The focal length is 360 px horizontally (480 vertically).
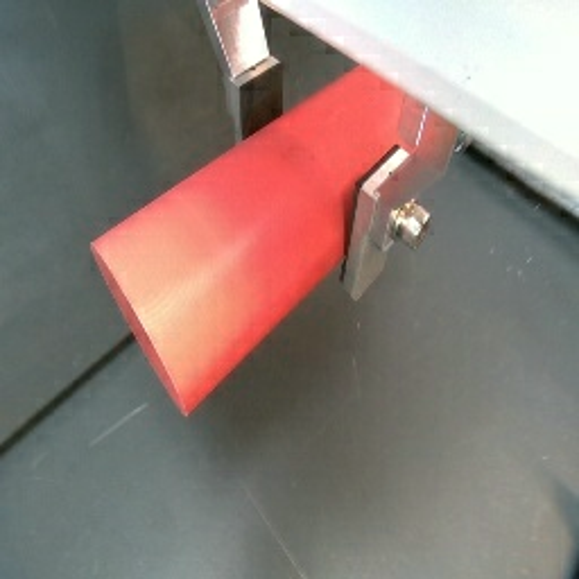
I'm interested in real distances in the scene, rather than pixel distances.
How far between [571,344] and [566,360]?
0.010 metres

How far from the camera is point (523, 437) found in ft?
0.594

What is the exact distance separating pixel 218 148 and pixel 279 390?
0.113 m

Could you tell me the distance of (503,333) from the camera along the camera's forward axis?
0.209 m

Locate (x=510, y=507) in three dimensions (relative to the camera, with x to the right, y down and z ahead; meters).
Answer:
(0.107, 0.077, 0.166)

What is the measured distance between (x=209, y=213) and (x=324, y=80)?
172mm

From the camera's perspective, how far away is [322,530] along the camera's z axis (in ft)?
0.523

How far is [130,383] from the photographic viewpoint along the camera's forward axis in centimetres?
18.8

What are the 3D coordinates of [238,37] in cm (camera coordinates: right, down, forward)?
(-1.8, -7.9, 14.5)

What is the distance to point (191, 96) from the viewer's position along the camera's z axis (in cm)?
20.2

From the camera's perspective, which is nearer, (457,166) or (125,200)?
(125,200)

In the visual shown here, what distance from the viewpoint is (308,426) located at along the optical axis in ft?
0.593

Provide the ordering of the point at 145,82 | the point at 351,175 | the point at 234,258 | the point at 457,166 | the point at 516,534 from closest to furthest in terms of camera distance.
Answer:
the point at 234,258
the point at 351,175
the point at 516,534
the point at 145,82
the point at 457,166

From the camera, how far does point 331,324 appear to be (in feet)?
0.684

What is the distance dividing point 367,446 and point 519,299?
127 millimetres

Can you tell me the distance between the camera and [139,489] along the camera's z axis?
6.48 inches

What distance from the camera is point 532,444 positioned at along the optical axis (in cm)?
18.0

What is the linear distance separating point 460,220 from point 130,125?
21.8 centimetres

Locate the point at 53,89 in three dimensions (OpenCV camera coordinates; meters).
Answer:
(-0.110, -0.073, 0.167)

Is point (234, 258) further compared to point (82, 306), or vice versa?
point (82, 306)

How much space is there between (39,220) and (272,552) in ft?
0.520

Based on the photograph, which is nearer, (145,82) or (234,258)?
(234,258)

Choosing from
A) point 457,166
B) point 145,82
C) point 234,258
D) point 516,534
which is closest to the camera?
point 234,258
